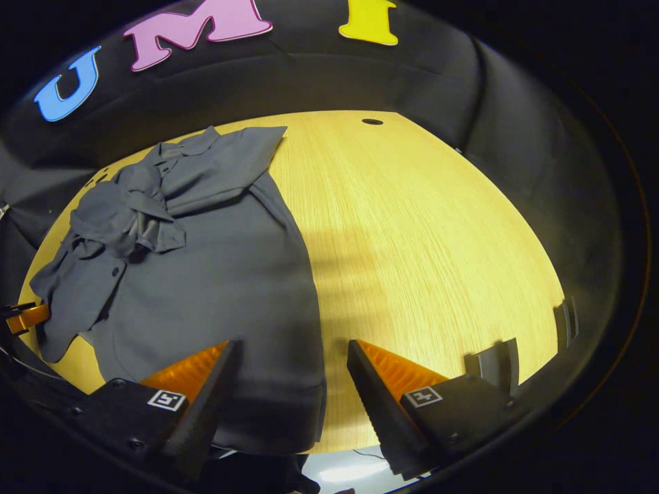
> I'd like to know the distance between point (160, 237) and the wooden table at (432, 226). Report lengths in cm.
32.7
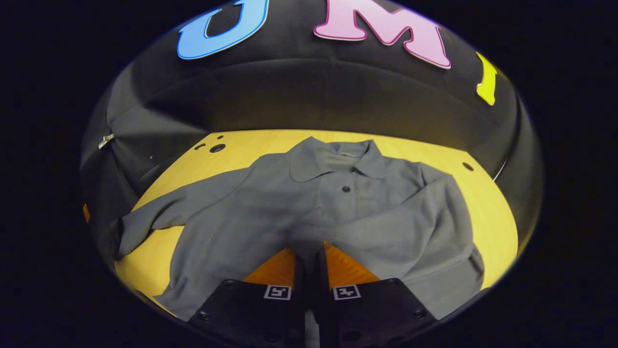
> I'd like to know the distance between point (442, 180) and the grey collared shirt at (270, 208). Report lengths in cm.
35.0
